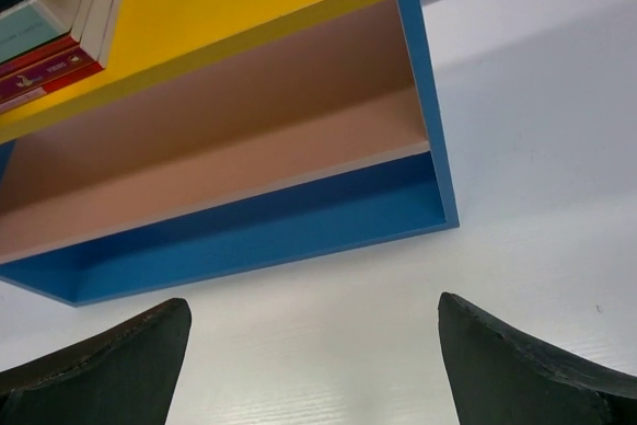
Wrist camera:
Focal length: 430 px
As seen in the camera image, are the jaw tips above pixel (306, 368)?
yes
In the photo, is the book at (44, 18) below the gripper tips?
no
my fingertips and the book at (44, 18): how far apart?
22.7cm
